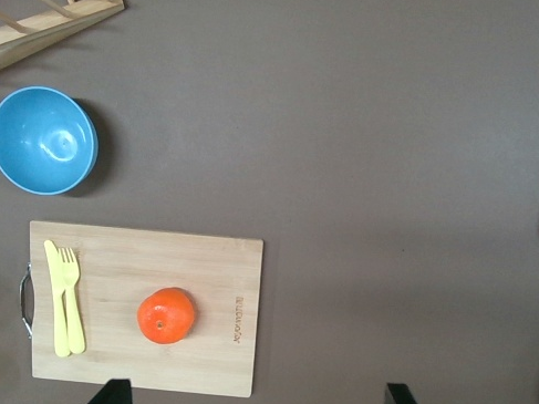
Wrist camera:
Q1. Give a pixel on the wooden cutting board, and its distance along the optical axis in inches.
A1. (149,256), 23.8 inches

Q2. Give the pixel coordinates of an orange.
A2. (166,317)

